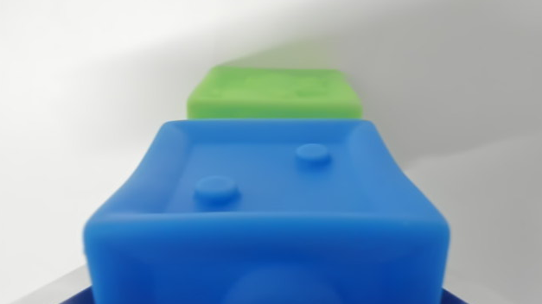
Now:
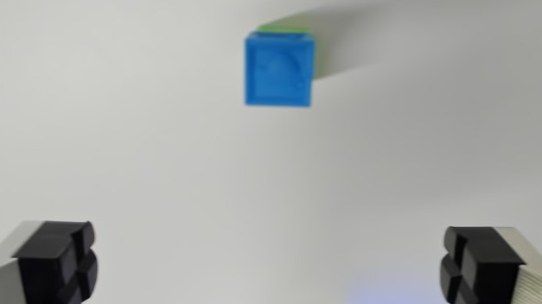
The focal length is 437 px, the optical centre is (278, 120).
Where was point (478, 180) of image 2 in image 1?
out of view
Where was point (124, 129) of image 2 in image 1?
out of view
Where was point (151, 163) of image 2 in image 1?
out of view
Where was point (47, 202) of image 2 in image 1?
out of view
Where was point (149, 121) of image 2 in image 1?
out of view
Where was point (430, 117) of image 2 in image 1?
out of view
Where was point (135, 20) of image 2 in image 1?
out of view
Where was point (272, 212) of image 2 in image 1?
out of view
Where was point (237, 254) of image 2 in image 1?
out of view
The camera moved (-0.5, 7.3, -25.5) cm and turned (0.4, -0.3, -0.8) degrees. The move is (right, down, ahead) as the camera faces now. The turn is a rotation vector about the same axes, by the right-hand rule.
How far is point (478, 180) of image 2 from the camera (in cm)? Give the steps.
Match in image 1: out of view, so can't triangulate
Depth ≈ 47.7 cm
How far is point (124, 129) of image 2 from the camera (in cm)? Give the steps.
Match in image 1: out of view, so can't triangulate
Depth ≈ 46.7 cm
